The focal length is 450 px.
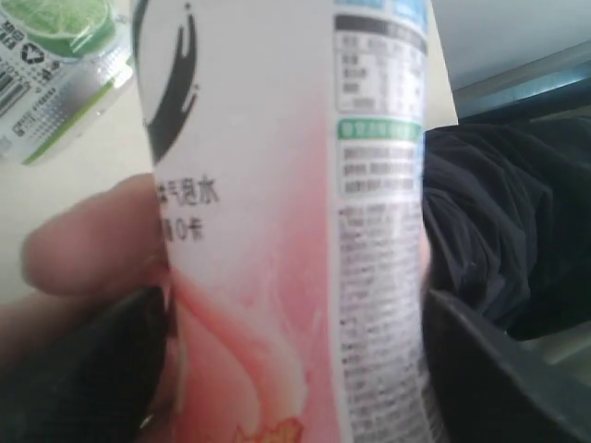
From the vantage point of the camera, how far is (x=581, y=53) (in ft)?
2.939

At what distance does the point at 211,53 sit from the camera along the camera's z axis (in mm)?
76

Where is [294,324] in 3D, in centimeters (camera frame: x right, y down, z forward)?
(0.0, 2.2, 7.9)

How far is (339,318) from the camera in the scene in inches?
3.15

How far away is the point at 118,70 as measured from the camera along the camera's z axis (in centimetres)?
16.0

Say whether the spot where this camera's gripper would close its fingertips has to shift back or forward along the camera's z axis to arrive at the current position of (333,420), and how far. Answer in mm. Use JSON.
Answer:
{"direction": "back", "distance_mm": 39}

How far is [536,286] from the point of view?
379mm

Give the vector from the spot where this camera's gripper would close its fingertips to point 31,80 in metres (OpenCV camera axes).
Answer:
(-0.084, -0.070, 0.024)

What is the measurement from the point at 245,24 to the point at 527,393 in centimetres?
7.5

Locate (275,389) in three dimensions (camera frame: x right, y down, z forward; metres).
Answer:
(-0.003, 0.033, 0.080)

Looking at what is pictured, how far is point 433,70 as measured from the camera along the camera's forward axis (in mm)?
576

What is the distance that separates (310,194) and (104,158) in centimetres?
17.1

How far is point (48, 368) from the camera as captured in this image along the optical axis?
0.077 metres

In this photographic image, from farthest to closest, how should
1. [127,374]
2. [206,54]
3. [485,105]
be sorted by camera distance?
[485,105] > [127,374] > [206,54]

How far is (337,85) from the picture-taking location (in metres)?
0.076

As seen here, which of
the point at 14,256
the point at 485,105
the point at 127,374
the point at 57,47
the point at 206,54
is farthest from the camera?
the point at 485,105

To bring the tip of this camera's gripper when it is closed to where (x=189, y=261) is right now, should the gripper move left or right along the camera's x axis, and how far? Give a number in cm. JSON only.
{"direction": "left", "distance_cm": 2.1}

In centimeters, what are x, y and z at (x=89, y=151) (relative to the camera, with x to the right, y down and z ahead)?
(-9.6, -2.3, 21.4)

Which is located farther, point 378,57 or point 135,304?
point 135,304

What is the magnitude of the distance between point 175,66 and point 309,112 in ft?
0.079

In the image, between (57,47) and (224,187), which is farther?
(57,47)

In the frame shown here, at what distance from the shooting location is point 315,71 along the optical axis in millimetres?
75

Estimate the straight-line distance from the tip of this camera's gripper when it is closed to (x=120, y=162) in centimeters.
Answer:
14.6

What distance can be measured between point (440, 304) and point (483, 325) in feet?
0.042

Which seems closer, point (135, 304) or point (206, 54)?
point (206, 54)

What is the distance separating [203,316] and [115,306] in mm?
28

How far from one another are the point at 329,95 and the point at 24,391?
0.217 ft
